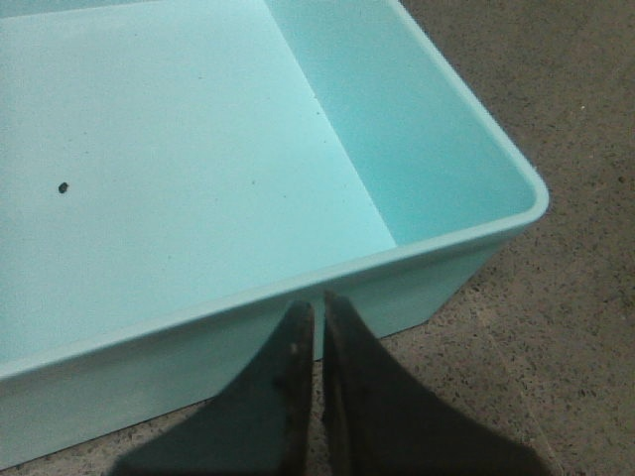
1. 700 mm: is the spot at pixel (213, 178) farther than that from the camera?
no
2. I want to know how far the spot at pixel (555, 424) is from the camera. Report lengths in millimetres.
227
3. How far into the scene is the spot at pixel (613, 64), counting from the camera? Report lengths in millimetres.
395
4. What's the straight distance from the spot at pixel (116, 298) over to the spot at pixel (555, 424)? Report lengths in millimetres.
212
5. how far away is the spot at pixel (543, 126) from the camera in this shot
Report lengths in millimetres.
344
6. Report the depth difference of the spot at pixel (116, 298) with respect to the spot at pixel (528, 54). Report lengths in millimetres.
-158
